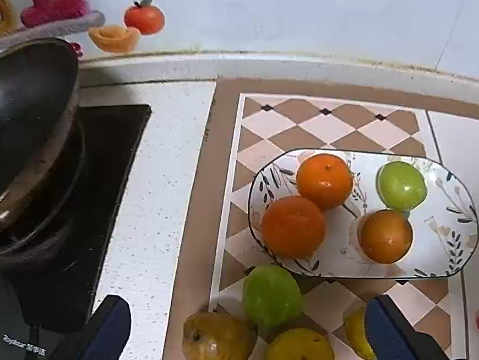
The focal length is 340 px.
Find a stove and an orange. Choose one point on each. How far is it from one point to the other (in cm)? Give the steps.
Stove: pixel (67, 271), depth ≈ 35.3 cm
Orange: pixel (325, 181), depth ≈ 34.1 cm
Offset in the image plane ≈ 31.0 cm
Depth offset = 35.3 − 34.1 = 1.2 cm
Total distance = √(offset in the image plane² + depth offset²) = √(31.0² + 1.2²) = 31.0 cm
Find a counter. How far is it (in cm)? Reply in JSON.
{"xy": [145, 216], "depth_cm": 39.2}
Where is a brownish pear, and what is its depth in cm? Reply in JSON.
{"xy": [219, 343], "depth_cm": 26.2}
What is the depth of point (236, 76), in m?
0.49
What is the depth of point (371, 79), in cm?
46.8
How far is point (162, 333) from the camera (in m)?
0.32
